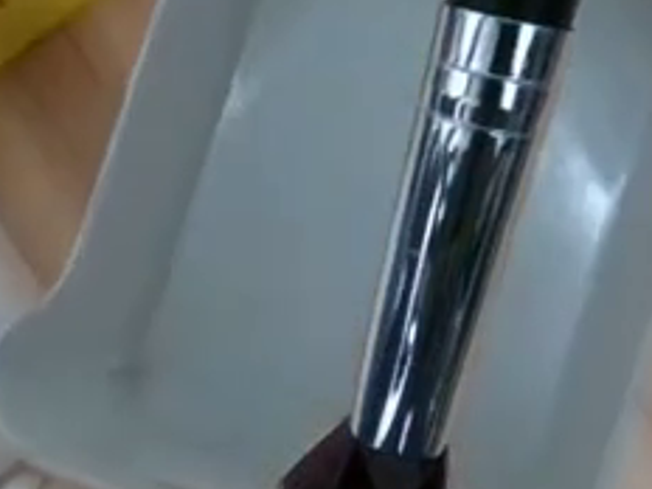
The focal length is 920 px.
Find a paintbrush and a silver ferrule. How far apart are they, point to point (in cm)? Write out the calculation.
Paintbrush: pixel (470, 113), depth ~ 8.5 cm
Silver ferrule: pixel (383, 422), depth ~ 10.0 cm
Difference across the image ~ 3.1 cm
Depth difference = 10.0 - 8.5 = 1.5 cm
Total distance = sqrt(difference across the image**2 + depth difference**2) = sqrt(3.1**2 + 1.5**2) = 3.4 cm
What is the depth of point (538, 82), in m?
0.084
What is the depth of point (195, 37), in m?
0.253
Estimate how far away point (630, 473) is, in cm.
26.0
